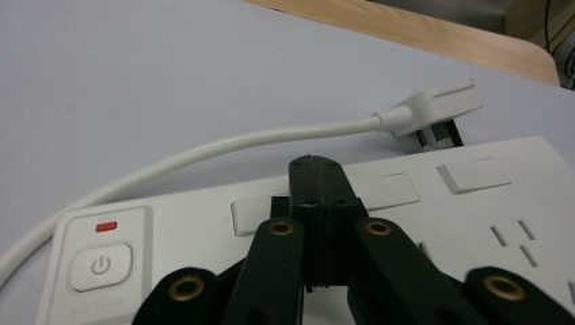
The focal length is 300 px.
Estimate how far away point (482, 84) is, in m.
0.20
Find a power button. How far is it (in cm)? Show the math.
Position in the image: (101, 268)
Endpoints: (97, 248), (104, 286)
Size in the image = sqrt((104 - 97)^2 + (286 - 248)^2) = 39 px
True size: about 1.3 cm
Depth = focal length * true size / size in the image = 300 * 1.3 / 39 = 10.0 cm
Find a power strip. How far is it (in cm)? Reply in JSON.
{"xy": [478, 199], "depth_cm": 11.9}
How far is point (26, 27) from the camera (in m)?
0.21
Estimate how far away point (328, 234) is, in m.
0.08
